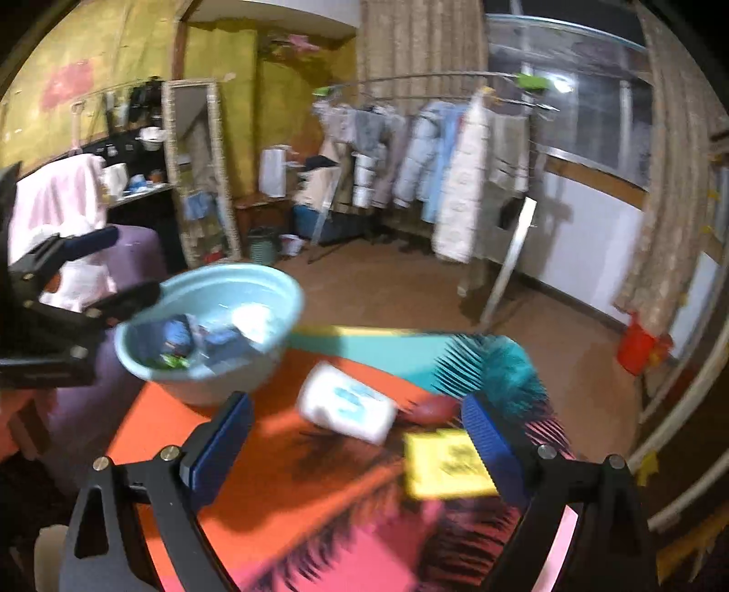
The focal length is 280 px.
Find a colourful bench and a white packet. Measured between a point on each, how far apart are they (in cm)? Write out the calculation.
Colourful bench: pixel (292, 492), depth ≈ 23.3 cm
White packet: pixel (346, 403), depth ≈ 26.9 cm
Offset in the image plane ≈ 10.3 cm
Depth offset = 26.9 − 23.3 = 3.6 cm
Straight-line distance = √(offset in the image plane² + depth offset²) = √(10.3² + 3.6²) = 10.9 cm
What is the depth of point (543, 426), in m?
0.30
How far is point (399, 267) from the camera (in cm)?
199.0
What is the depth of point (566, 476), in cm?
5.2
